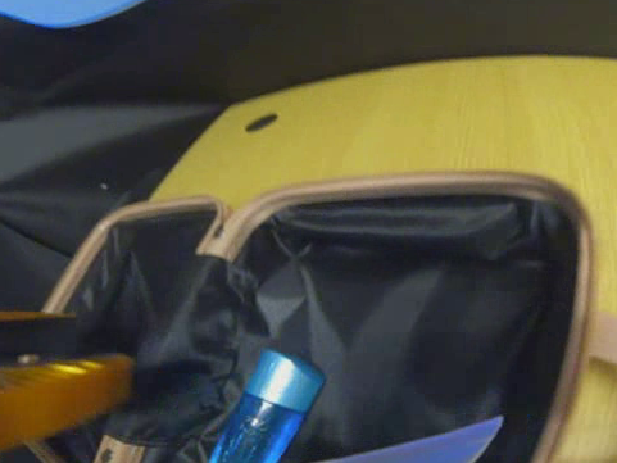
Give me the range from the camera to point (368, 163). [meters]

roughly 0.397 m

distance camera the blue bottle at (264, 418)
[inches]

roughly 8.0 in

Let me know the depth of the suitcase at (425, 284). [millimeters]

roughly 245 mm

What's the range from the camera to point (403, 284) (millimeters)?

roughly 254 mm

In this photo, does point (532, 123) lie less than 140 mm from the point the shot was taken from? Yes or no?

no

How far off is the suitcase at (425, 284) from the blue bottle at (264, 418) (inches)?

roughly 5.5 in

